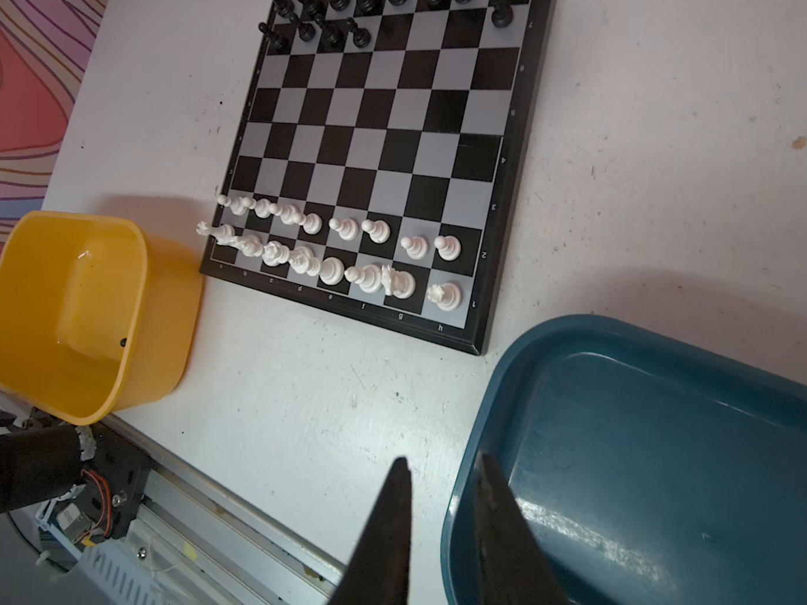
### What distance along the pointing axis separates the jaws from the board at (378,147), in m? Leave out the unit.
0.257

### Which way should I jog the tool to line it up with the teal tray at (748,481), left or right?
right

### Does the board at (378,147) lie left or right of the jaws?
left

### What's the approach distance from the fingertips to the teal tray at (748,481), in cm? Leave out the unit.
7.0

